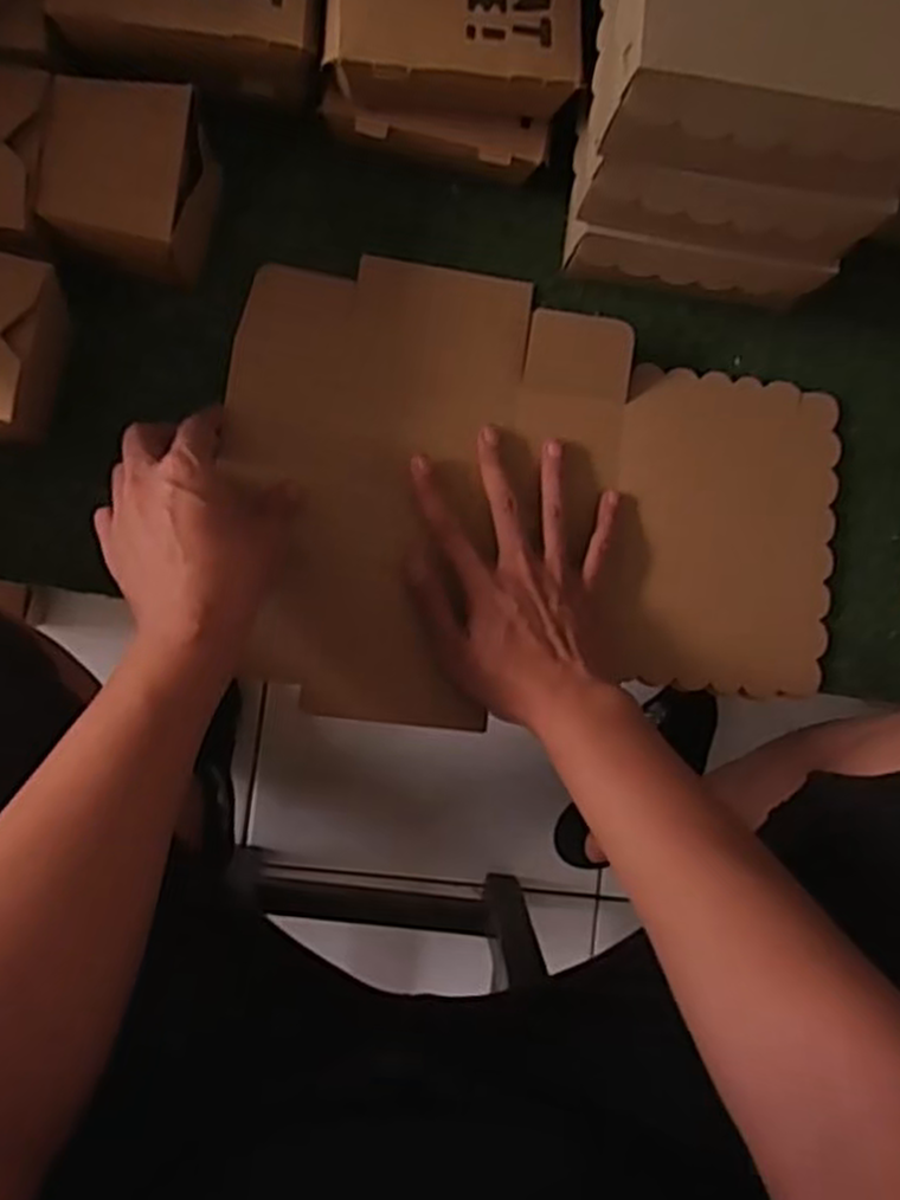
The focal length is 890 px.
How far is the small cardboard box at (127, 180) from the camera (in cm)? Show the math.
Edges: (130, 82), (131, 272)
Actual size ~ 11.7 cm
Size in pixels = sqrt((131 - 130)**2 + (272 - 82)**2) = 190 px
Distance = focal length * actual size / size in pixels = 890 * 11.7 / 190 = 54.8 cm
